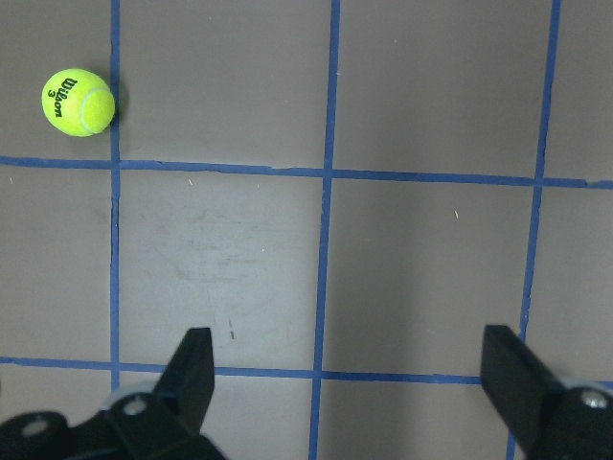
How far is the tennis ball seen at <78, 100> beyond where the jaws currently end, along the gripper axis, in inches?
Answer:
11.9 inches
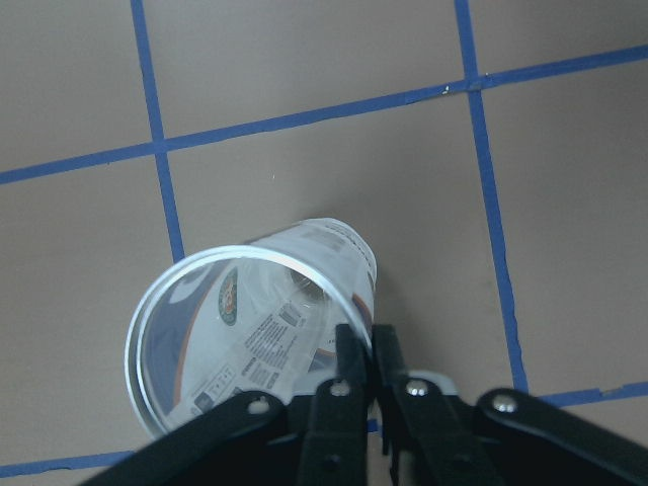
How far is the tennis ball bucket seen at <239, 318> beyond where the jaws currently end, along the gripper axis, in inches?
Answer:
2.7 inches
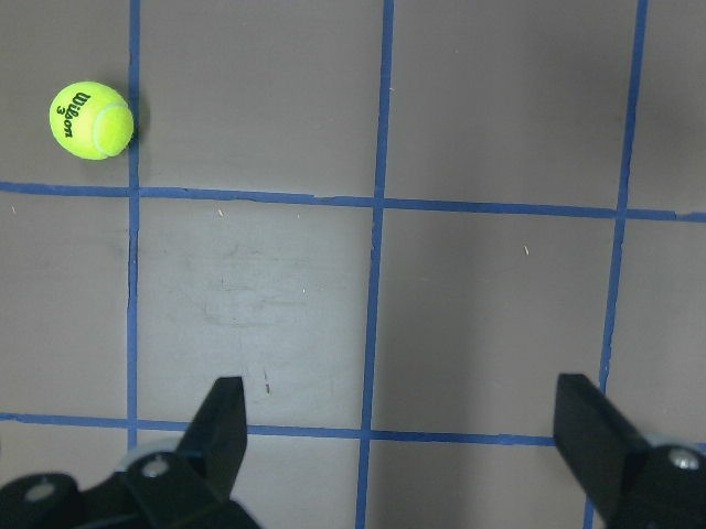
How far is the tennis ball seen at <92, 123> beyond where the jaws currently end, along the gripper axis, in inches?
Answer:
11.9 inches
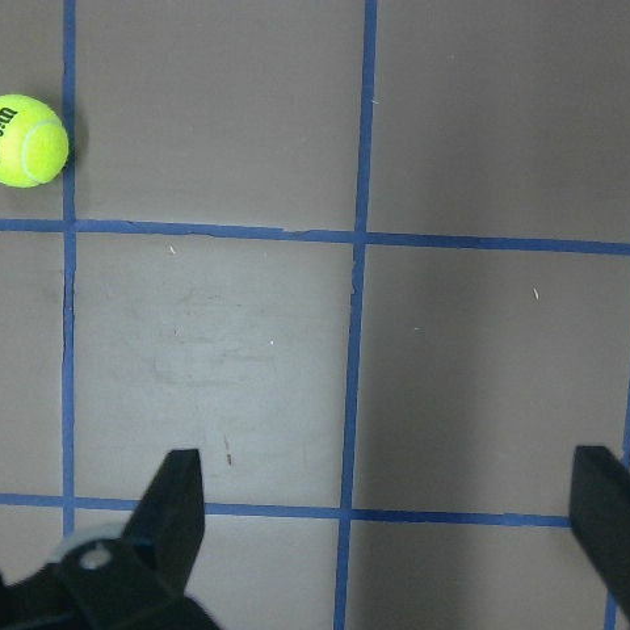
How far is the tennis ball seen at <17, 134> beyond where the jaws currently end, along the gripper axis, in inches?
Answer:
11.9 inches
